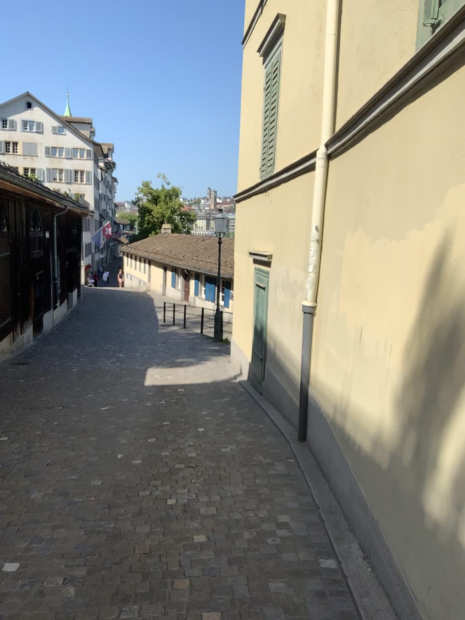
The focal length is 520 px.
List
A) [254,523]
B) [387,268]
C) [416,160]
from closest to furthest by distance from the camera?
[416,160], [387,268], [254,523]

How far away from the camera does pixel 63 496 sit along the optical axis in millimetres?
3840

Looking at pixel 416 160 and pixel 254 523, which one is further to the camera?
pixel 254 523

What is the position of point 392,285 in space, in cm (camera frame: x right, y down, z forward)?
(81, -11, 264)

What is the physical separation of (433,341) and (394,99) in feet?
4.65

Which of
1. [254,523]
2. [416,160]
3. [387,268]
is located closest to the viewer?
[416,160]

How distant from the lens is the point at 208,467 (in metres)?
4.47

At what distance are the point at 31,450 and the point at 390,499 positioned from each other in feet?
12.1

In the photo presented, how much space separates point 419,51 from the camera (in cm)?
234

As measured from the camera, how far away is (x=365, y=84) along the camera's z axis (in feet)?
11.5

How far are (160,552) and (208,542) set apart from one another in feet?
0.96

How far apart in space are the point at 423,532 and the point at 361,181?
2.18 m

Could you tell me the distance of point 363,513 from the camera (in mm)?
2941

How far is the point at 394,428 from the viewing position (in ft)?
8.11

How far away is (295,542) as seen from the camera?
10.0 feet

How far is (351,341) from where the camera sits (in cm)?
347

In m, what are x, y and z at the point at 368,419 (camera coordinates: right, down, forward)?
(0.77, 0.63, 2.96)

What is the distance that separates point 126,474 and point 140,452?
1.97 ft

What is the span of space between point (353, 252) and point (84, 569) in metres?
2.51

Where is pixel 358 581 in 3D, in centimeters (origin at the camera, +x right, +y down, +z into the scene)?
(62, 136, 258)

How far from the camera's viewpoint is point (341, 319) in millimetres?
3777
